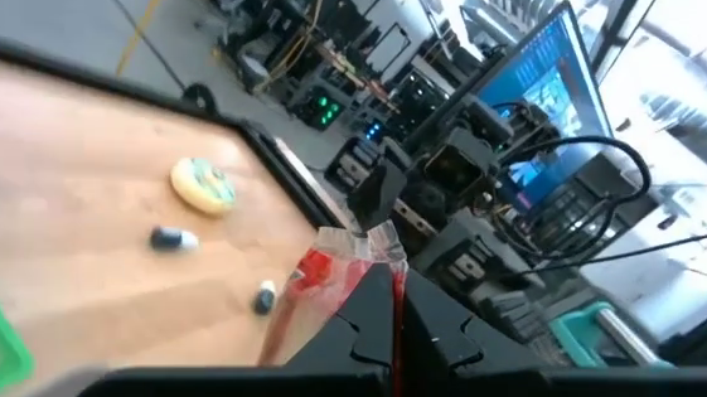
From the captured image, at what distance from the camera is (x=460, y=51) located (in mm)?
5589

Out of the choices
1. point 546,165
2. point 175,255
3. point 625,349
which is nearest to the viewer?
point 175,255

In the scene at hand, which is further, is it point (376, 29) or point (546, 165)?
point (376, 29)

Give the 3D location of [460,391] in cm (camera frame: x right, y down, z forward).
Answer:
(1.5, 2.7, 5.7)

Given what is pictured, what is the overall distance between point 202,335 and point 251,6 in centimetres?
480.6

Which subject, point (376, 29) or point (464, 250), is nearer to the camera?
point (464, 250)

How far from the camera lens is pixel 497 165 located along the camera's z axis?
1.206ft

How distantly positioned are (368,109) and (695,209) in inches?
153.48

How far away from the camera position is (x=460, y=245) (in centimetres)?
35.9

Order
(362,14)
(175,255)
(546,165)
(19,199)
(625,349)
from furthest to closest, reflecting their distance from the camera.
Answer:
(362,14)
(546,165)
(625,349)
(175,255)
(19,199)

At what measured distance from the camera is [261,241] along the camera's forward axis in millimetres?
541

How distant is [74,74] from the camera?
1.580 feet

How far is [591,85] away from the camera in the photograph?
1170 millimetres

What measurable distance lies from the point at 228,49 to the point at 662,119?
4272 millimetres

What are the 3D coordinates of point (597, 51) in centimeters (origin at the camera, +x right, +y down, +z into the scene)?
(162.2, -97.9, 272.3)

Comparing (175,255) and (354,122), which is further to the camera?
(354,122)

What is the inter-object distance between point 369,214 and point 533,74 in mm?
912

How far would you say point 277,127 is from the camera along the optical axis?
3915 millimetres

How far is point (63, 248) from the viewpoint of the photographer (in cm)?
31.2

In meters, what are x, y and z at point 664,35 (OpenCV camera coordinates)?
(2.483, -1.298, 3.276)

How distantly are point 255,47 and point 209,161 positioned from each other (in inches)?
173.33

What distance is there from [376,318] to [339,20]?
500.9cm

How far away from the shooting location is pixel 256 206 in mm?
606
